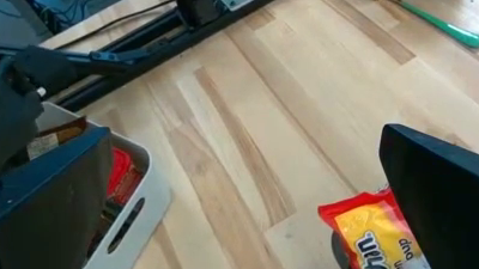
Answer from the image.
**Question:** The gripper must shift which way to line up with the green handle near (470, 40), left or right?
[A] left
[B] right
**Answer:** B

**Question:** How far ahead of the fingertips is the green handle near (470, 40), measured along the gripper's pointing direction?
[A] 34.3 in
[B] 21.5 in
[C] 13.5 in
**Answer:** C

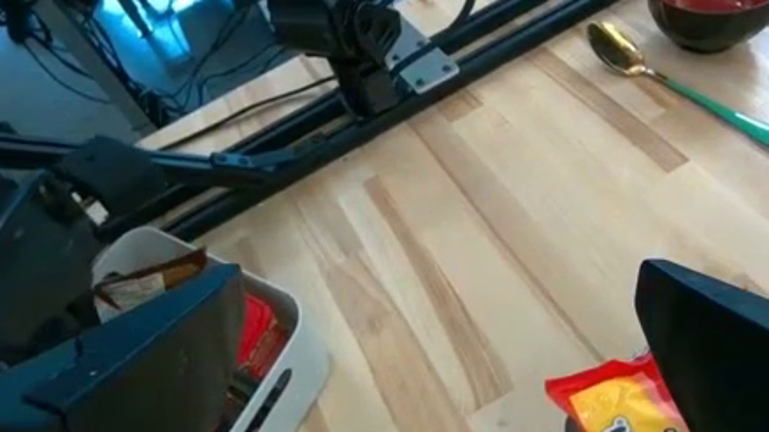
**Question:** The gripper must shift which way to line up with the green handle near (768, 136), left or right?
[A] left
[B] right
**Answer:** B

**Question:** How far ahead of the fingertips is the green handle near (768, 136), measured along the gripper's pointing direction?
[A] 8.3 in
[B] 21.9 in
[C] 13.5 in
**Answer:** C

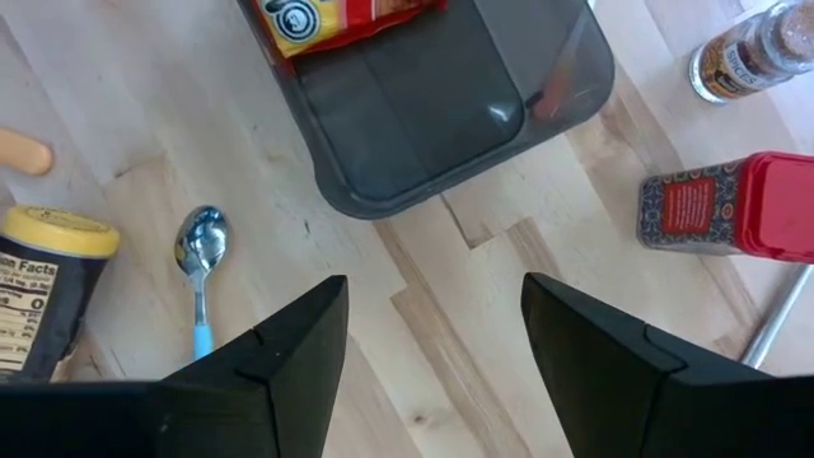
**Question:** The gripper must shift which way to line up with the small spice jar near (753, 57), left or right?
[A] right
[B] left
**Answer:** A

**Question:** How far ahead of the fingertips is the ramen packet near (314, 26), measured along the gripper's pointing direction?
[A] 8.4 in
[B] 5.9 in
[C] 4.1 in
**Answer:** B

